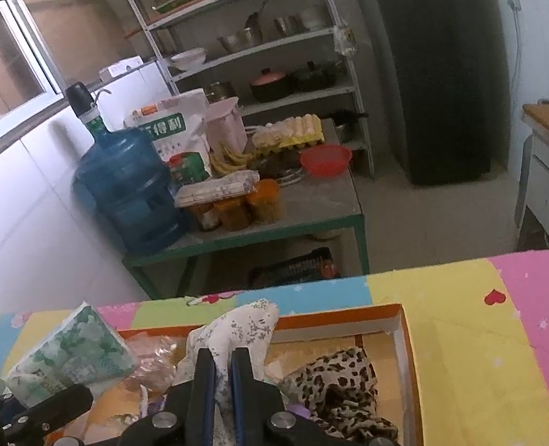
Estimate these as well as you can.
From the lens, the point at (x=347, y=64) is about 1.6m away.
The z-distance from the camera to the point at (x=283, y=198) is 1.0m.
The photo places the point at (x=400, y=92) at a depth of 1.5m.
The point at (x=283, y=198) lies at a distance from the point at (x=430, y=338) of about 0.8m.
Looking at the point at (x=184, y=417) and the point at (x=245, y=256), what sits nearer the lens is the point at (x=184, y=417).
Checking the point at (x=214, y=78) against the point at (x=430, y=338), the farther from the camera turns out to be the point at (x=214, y=78).
